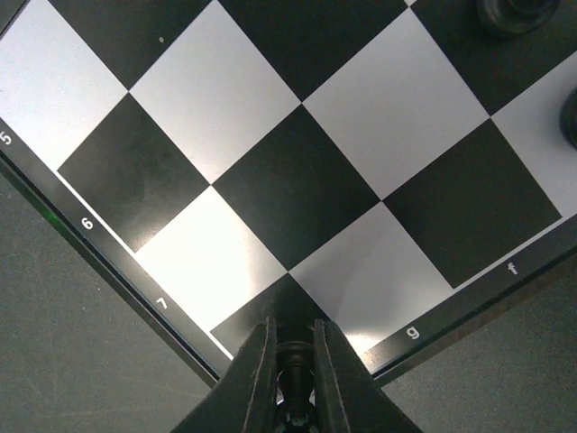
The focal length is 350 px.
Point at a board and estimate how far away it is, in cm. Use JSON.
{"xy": [357, 164], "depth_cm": 8.8}
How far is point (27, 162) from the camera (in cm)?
9.8
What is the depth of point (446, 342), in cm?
9.9
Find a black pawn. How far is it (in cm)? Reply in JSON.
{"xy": [509, 18], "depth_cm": 7.5}
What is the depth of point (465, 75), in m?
0.08
